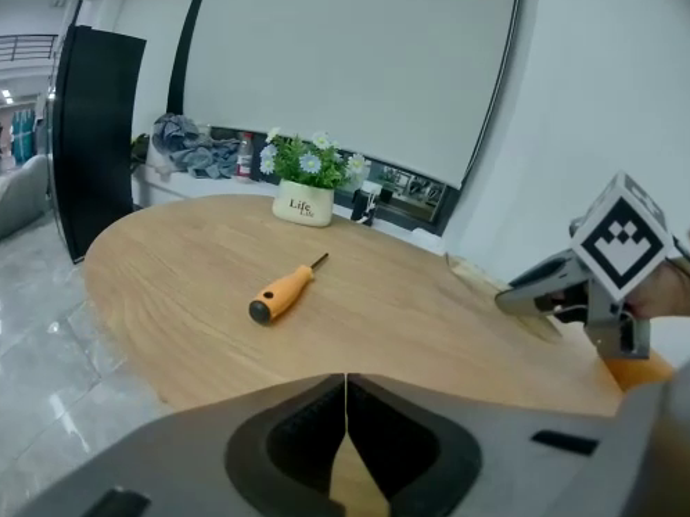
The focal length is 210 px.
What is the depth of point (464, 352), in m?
0.207
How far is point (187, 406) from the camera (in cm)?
9.7
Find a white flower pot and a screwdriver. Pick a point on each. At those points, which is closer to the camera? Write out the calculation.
White flower pot: at (298, 204), depth ≈ 38.7 cm
Screwdriver: at (281, 293), depth ≈ 18.4 cm
Depths: 18.4 < 38.7
Answer: screwdriver
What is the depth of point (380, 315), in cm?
23.0
